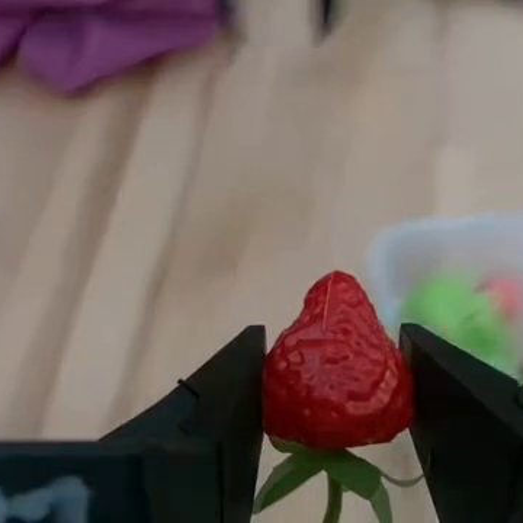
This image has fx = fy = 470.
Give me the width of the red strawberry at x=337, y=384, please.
27 mm.
